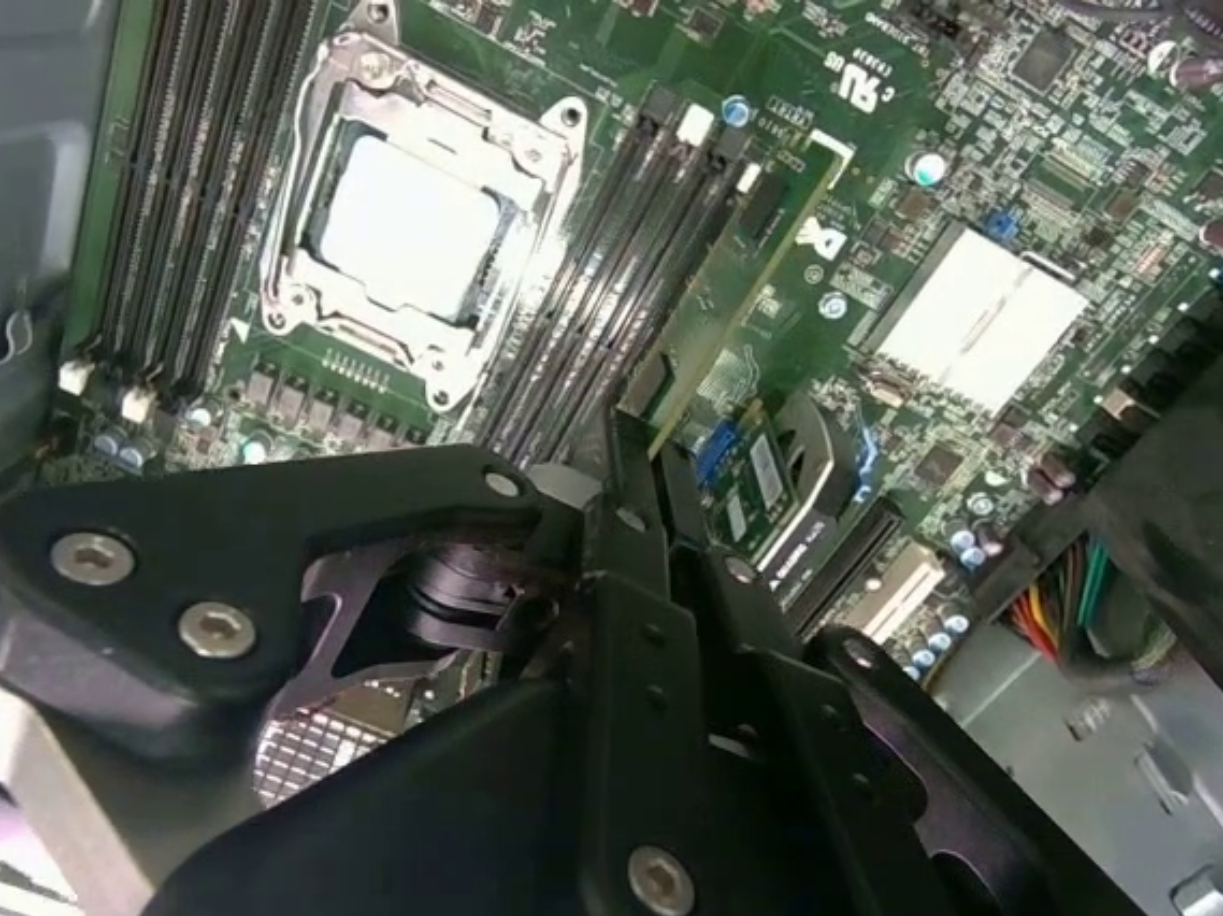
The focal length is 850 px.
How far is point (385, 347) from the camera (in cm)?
26.3
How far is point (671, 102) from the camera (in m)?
0.211
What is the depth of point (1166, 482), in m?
0.227
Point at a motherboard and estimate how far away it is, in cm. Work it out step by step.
Position in the image: (869, 246)
Endpoints: (69, 315), (1156, 343)
Apparent size = √((1156 − 69)² + (343 − 315)²) = 1087 px
Real size ≈ 33.4 cm
Depth = focal length × real size / apparent size = 850 × 33.4 / 1087 = 26.1 cm
